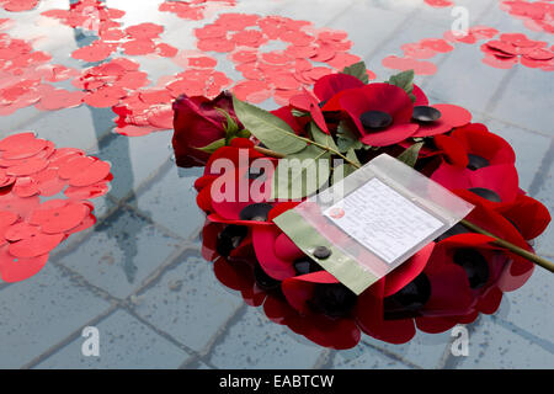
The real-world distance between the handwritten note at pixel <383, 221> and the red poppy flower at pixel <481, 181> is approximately 0.141 m.
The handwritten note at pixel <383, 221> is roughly 0.074 m across.
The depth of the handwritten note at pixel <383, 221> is 0.926 m.
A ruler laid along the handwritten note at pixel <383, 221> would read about 0.121 m.
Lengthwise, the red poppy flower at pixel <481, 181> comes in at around 0.104 m.
